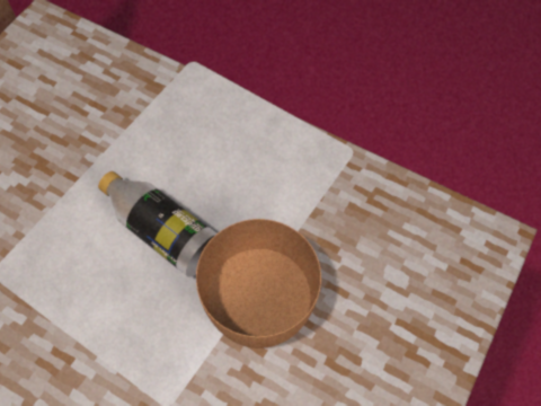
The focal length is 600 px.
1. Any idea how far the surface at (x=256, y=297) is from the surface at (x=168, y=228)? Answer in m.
0.134
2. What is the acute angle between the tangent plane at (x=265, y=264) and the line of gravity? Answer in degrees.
90
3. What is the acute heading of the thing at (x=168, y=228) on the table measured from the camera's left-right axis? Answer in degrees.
39
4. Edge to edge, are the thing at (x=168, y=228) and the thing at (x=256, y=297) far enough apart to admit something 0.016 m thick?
No.
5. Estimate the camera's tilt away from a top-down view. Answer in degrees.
27
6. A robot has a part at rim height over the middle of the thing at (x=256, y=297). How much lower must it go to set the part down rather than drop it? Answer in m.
0.072
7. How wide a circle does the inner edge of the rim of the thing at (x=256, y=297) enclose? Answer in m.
0.136
